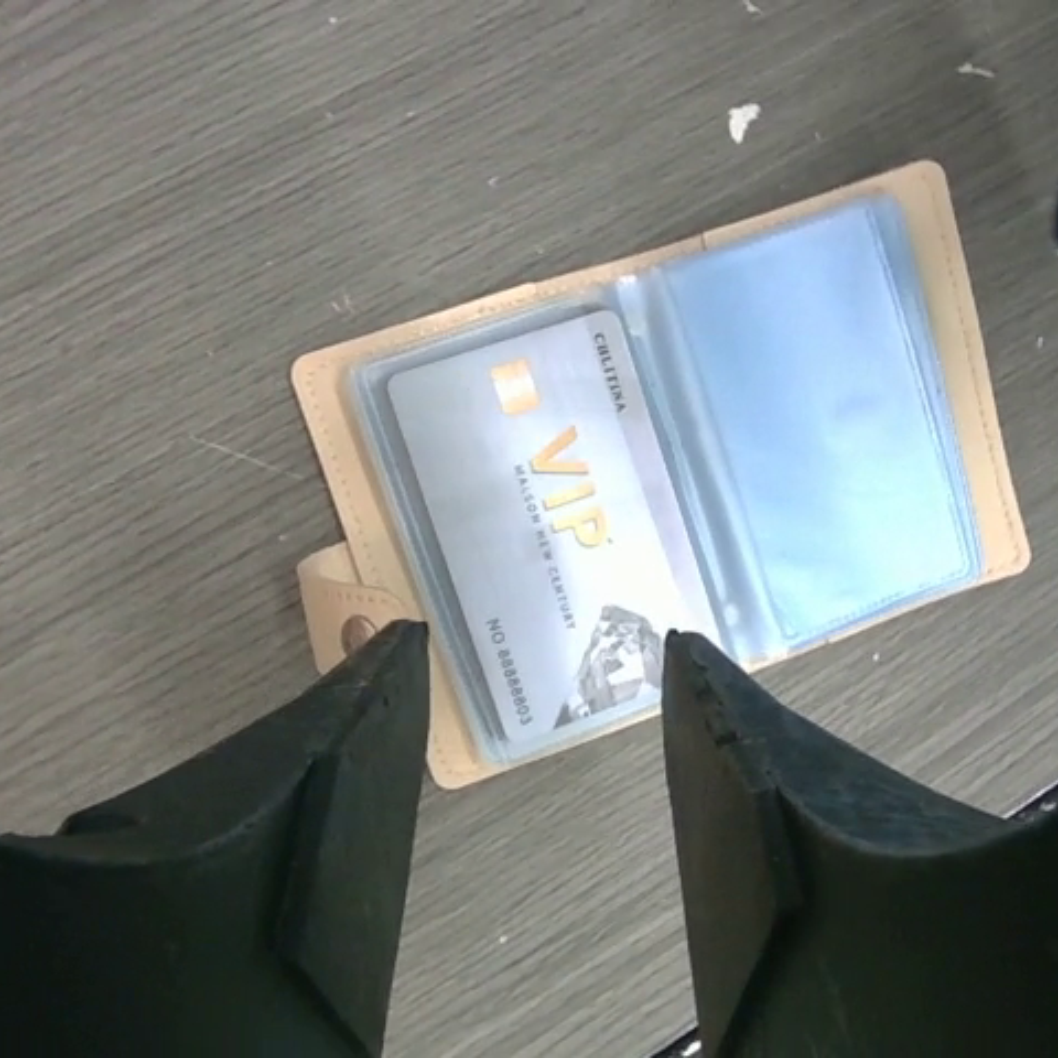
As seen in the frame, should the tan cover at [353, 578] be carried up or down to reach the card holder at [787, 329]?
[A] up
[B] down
A
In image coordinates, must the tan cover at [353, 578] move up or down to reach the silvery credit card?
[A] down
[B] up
B
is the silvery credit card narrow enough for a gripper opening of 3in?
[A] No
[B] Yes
B
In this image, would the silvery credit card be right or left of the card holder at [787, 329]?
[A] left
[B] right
A
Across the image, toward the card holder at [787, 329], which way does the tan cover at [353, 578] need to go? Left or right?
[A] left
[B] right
B
